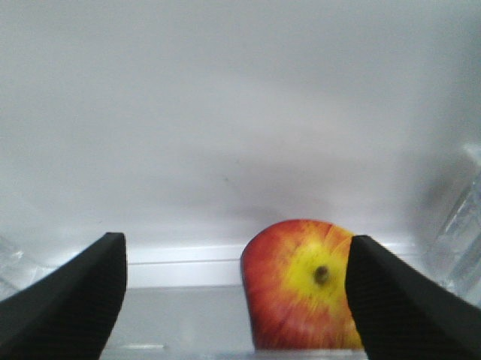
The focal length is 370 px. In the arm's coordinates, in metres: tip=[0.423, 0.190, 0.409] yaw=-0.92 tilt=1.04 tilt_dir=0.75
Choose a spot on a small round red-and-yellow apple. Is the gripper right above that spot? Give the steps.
Small round red-and-yellow apple: pixel (301, 288)
Going straight down, the gripper lands at: (260, 317)
Offset right in the picture ≈ 0.019 m
Offset up in the picture ≈ 0.010 m
Picture right, in the arm's axes = (cos(yaw), sin(yaw)) = (cos(-0.92), sin(-0.92)) = (0.606, -0.796)
Picture up, in the arm's axes = (-sin(yaw), cos(yaw)) = (0.796, 0.606)
Move = offset right × picture right + offset up × picture up = 0.019 × (0.606, -0.796) + 0.010 × (0.796, 0.606) = (0.019, -0.009) m
Goal = tip + move = (0.423, 0.190) + (0.019, -0.009) = (0.442, 0.181) m
Distance to move = √(0.019² + (-0.009)²) = 0.021 m
Lined up (within 0.02 m)? 0.021 ≥ 0.02, so no
